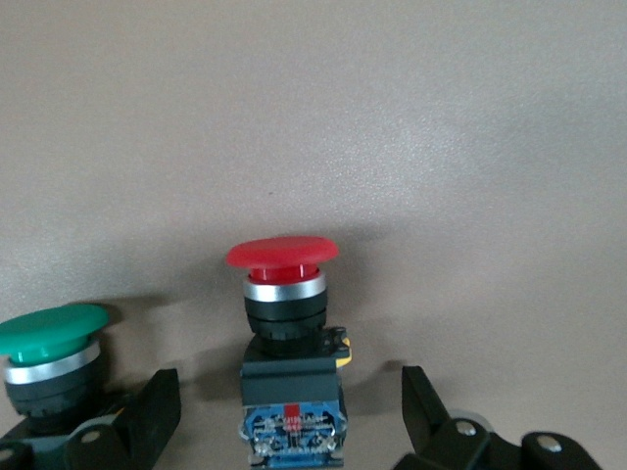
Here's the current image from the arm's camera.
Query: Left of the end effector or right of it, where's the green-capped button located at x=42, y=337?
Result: Left, judging by the image.
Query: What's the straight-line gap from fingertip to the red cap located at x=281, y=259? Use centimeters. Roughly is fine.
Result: About 6 cm.
